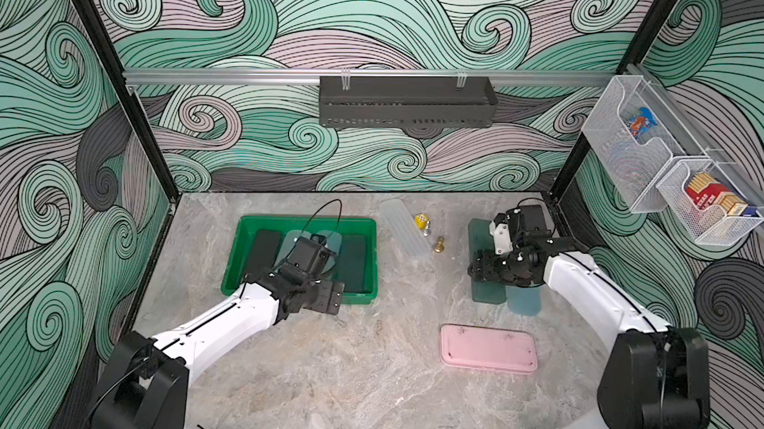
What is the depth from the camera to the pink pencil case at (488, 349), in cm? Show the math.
Edges: (439, 344), (537, 354)
Physical size ≈ 21.2 cm
Size in the image = √((537 - 439)² + (354 - 344)²) = 99 px
Focal length ≈ 400 px
Depth = focal length × physical size / size in the image = 400 × 21.2 / 99 = 85.7 cm
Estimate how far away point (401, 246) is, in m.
1.092
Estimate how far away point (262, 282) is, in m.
0.617
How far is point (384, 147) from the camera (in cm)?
115.5
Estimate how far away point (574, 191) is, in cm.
118.8
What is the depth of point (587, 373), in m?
0.886
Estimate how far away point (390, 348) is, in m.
0.920
